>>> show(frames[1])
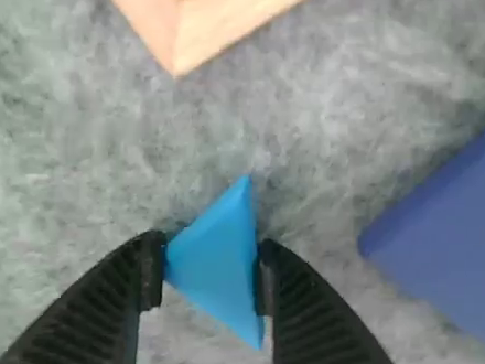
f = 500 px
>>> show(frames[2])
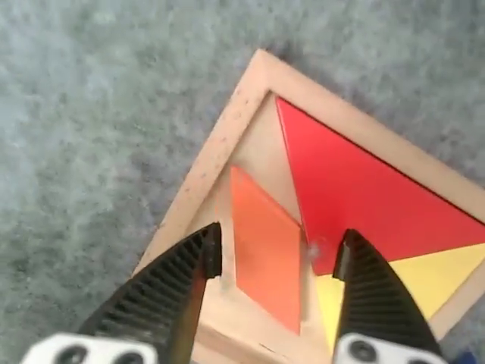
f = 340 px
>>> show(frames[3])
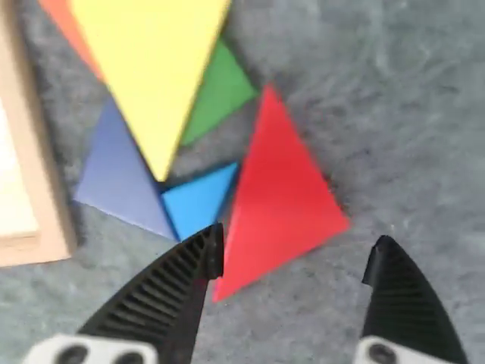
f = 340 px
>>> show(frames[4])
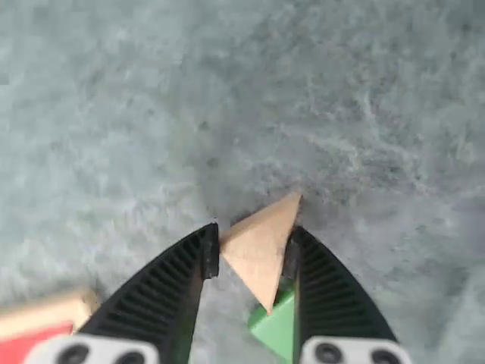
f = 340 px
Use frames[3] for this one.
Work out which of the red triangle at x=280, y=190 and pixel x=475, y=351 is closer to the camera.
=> the red triangle at x=280, y=190
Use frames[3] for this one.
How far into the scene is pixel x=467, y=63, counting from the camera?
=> 13.8cm
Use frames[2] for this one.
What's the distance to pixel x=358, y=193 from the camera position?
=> 12.5cm
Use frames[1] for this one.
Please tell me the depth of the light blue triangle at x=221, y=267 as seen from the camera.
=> 11.6cm
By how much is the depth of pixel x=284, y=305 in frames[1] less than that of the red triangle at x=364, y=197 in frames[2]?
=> 2.4cm
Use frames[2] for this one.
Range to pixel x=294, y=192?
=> 12.8cm
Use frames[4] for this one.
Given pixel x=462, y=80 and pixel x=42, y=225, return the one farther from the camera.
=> pixel x=42, y=225
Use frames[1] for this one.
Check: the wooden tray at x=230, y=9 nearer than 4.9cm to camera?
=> nope
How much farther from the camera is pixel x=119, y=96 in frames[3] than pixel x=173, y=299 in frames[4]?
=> 3.7cm
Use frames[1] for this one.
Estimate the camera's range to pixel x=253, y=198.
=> 12.1cm
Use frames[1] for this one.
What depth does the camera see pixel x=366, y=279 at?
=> 13.3cm
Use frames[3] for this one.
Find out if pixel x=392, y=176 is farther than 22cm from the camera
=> nope
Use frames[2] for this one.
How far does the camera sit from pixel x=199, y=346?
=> 15.0cm
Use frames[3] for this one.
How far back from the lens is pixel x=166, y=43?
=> 12.5cm
